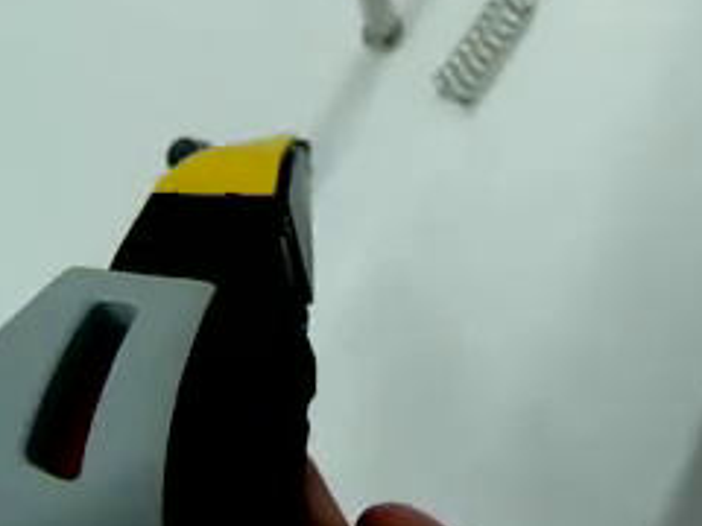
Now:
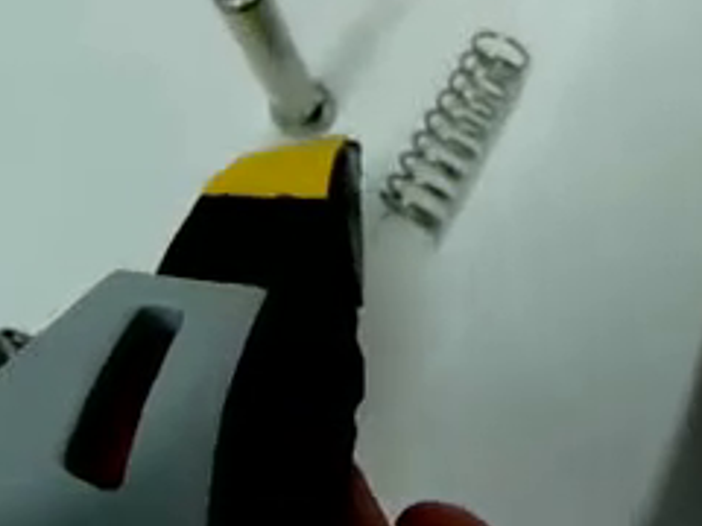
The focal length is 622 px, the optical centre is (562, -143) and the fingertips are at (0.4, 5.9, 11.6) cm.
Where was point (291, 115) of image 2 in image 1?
[375, 35]
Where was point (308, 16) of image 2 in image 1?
out of view
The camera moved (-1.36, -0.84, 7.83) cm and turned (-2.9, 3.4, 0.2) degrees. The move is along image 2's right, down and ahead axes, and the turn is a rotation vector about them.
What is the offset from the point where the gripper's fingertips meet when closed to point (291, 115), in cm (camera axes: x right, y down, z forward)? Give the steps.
In image 1: (375, 35)
Lens distortion: too large to triangulate
Estimated depth ≈ 12.8 cm
Right of the camera ≈ -6.4 cm
Down from the camera ≈ 6.1 cm
Offset = (right, down, depth) - fingertips = (-6.4, 6.1, 12.8) - (0.4, 5.9, 11.6) = (-6.8, 0.2, 1.2) cm
Would the fingertips close on that exact spot? no
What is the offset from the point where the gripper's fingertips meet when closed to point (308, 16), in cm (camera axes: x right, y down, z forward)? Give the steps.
In image 1: out of view, so can't triangulate
Estimated depth ≈ 15.9 cm
Right of the camera ≈ -7.1 cm
Down from the camera ≈ 4.4 cm
Offset = (right, down, depth) - fingertips = (-7.1, 4.4, 15.9) - (0.4, 5.9, 11.6) = (-7.5, -1.5, 4.3) cm
Would the fingertips close on that exact spot? no
